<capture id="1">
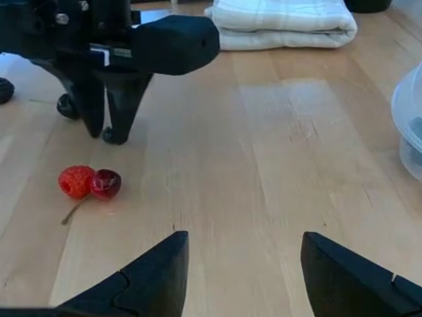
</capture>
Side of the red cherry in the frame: left.
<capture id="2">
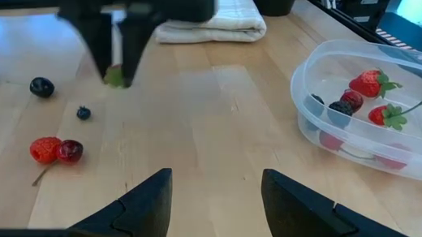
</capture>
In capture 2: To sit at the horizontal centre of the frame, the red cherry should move right.
